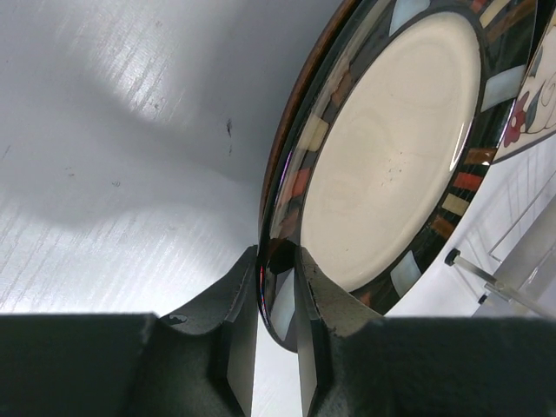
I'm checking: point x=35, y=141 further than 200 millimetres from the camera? nope
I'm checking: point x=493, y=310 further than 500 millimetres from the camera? yep
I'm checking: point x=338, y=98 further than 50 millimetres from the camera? yep
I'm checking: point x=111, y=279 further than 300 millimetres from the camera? nope
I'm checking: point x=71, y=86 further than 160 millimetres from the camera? nope
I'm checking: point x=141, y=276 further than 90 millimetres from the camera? yep
